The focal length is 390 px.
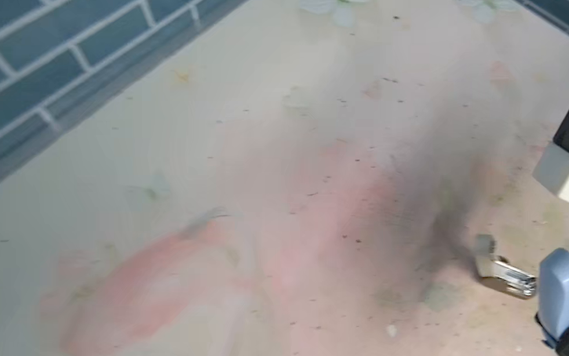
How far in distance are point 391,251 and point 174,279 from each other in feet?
0.73

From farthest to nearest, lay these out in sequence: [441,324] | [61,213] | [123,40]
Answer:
1. [123,40]
2. [61,213]
3. [441,324]

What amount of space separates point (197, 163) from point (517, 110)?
0.42 m

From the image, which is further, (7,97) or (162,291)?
(7,97)

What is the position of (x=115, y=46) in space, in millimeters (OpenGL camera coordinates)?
(-188, 140, -540)

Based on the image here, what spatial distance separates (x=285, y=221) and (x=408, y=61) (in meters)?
0.28

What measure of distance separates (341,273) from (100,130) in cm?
30.8

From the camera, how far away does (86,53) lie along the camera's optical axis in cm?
51.9

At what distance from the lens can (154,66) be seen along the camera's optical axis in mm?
546

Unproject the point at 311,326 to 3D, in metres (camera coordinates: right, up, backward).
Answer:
(0.028, -0.138, -0.381)

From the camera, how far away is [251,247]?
1.392ft

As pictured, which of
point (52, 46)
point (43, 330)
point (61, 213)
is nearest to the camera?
point (43, 330)

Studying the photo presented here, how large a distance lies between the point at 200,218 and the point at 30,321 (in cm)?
16.3

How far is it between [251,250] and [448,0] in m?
0.47

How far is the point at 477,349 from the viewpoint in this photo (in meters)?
0.35

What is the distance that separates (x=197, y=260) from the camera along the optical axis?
0.42 meters

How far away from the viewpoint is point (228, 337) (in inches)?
15.08

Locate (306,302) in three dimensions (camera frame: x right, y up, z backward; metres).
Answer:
(0.024, -0.119, -0.392)

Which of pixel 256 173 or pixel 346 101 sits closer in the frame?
pixel 256 173

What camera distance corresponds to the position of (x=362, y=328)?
14.75 inches

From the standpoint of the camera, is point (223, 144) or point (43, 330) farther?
point (223, 144)

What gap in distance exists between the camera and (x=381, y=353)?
1.189 feet

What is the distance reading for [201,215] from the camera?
0.45m
